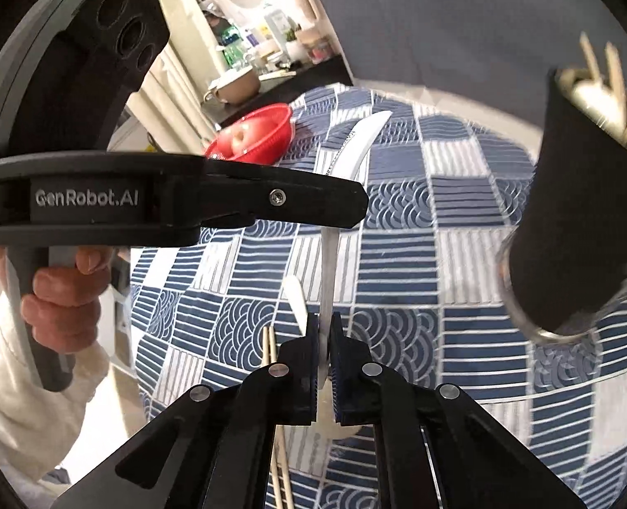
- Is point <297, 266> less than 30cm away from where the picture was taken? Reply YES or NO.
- YES
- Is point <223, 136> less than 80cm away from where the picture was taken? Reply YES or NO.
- YES
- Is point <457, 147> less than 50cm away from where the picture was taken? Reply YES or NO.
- YES
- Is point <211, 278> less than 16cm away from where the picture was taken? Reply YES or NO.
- NO
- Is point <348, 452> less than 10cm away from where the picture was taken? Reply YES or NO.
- NO
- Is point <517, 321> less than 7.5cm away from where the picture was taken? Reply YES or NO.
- NO
